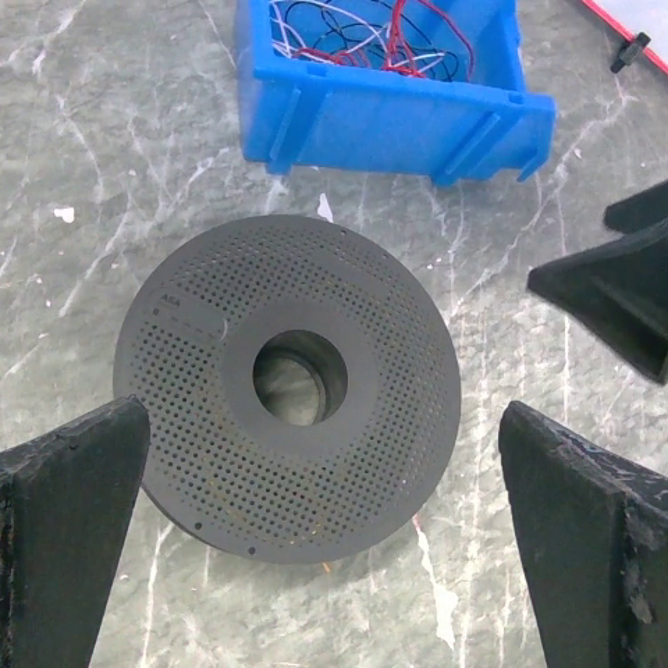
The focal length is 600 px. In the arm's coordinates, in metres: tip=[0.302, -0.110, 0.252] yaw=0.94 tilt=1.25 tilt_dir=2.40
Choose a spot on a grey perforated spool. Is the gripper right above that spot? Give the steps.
Grey perforated spool: at (292, 494)
Spot straight below the gripper: (225, 482)
Offset right in the picture ≈ 0.036 m
Offset up in the picture ≈ -0.005 m
Picture right, in the arm's axes = (cos(yaw), sin(yaw)) = (cos(0.94), sin(0.94)) = (0.590, 0.808)
Picture up, in the arm's axes = (-sin(yaw), cos(yaw)) = (-0.808, 0.590)
Move = offset right * picture right + offset up * picture up = 0.036 * (0.590, 0.808) + (-0.005) * (-0.808, 0.590) = (0.025, 0.026) m
New position = tip + move = (0.302, -0.110) + (0.025, 0.026) = (0.327, -0.084) m
Length of the move = sqrt(0.025^2 + 0.026^2) = 0.036 m
Lined up (within 0.02 m)? 0.036 >= 0.02, so no
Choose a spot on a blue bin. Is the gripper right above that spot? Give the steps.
Blue bin: at (337, 117)
Spot straight below the gripper: (225, 482)
Offset right in the picture ≈ 0.052 m
Offset up in the picture ≈ 0.235 m
Picture right, in the arm's axes = (cos(yaw), sin(yaw)) = (cos(0.94), sin(0.94)) = (0.590, 0.808)
Picture up, in the arm's axes = (-sin(yaw), cos(yaw)) = (-0.808, 0.590)
Move = offset right * picture right + offset up * picture up = 0.052 * (0.590, 0.808) + 0.235 * (-0.808, 0.590) = (-0.159, 0.181) m
New position = tip + move = (0.302, -0.110) + (-0.159, 0.181) = (0.143, 0.071) m
Length of the move = sqrt((-0.159)^2 + 0.181^2) = 0.241 m
Lined up (within 0.02 m)? 0.241 >= 0.02, so no
